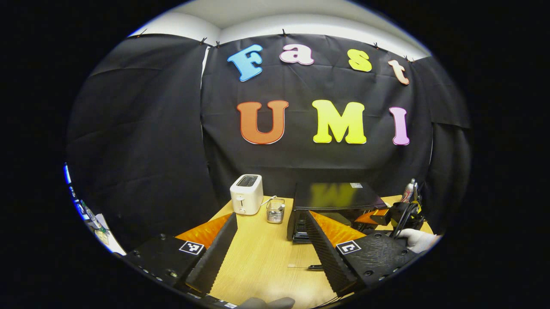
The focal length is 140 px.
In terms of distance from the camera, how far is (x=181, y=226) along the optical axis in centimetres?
58.3

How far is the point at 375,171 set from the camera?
2.173 ft

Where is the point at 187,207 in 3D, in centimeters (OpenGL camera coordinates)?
(-51.0, -33.1, -64.5)

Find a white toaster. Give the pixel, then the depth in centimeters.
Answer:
[245,194], 53.2 centimeters

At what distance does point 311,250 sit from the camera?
349 mm

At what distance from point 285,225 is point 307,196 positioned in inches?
7.70

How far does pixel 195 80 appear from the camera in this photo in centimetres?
59.9

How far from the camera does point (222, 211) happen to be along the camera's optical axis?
0.575 m

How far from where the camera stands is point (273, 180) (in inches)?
31.17

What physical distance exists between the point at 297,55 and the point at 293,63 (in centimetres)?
8.7

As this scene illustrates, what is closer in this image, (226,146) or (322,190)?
(322,190)

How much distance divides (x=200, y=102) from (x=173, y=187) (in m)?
0.576

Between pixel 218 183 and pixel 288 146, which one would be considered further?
pixel 218 183

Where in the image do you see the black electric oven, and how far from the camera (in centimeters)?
[333, 197], 39.7 centimeters

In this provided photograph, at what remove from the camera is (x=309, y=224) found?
0.408ft

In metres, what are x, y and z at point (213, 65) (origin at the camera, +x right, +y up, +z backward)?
(-0.414, 0.721, -0.669)

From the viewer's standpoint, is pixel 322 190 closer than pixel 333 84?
Yes

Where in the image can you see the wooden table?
(257, 258)

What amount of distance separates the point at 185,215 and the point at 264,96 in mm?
922

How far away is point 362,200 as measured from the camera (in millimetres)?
351
